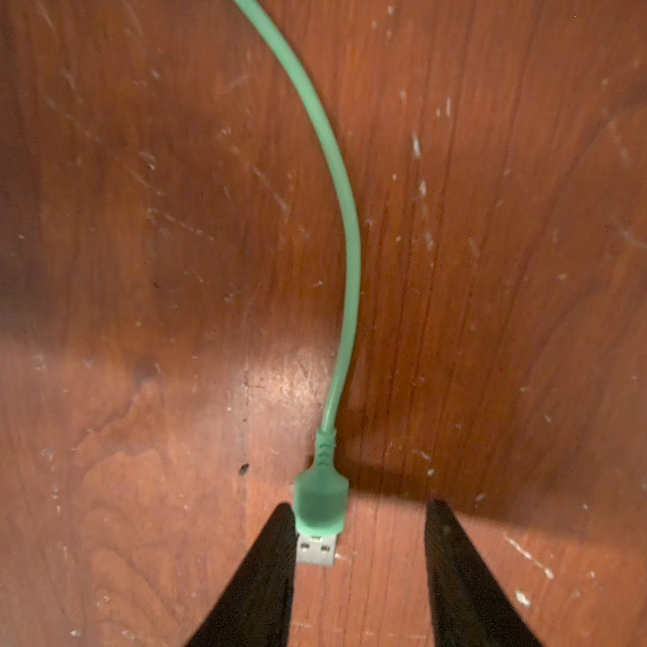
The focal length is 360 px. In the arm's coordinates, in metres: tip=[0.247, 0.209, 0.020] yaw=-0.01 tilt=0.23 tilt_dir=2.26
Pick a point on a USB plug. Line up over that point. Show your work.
USB plug: pixel (320, 507)
Spot straight below the gripper: (362, 488)
Offset right in the image ≈ -0.011 m
Offset up in the image ≈ 0.000 m
Image right, in the arm's axes = (cos(yaw), sin(yaw)) = (cos(-0.01), sin(-0.01)) = (1.000, -0.010)
Image up, in the arm's axes = (-sin(yaw), cos(yaw)) = (0.010, 1.000)
Move = offset right × image right + offset up × image up = -0.011 × (1.000, -0.010) + 0.000 × (0.010, 1.000) = (-0.011, 0.000) m
Goal = tip + move = (0.247, 0.209) + (-0.011, 0.000) = (0.236, 0.209) m
Length of the move = √((-0.011)² + 0.000²) = 0.011 m
Lined up before the move (within 0.02 m)? 0.011 < 0.02, so yes
